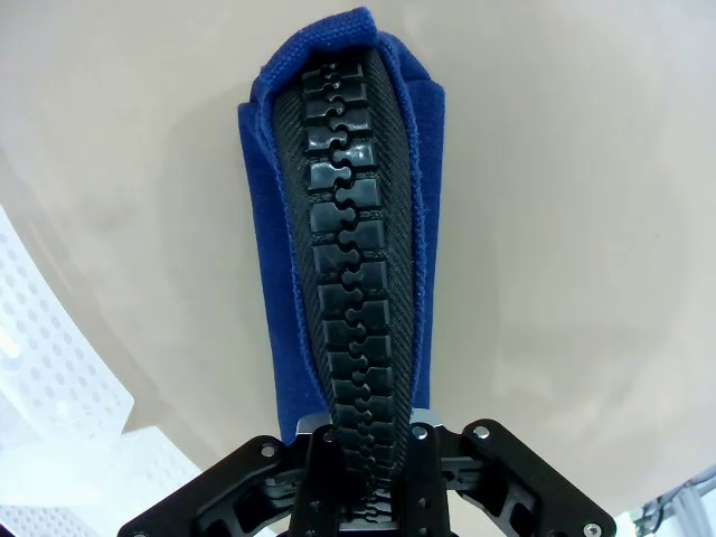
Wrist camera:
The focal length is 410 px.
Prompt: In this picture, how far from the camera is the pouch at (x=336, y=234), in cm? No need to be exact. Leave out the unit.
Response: 7

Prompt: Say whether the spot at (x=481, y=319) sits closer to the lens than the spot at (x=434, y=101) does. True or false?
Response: false

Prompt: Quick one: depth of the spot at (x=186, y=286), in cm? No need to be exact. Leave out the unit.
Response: 19

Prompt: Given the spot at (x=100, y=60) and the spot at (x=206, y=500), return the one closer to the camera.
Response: spot at (x=206, y=500)

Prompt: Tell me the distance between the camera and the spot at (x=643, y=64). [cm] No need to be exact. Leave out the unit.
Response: 13

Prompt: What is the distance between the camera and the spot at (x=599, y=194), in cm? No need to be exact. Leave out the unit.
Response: 16

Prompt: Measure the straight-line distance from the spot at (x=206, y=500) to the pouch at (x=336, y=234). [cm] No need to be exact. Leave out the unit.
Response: 7

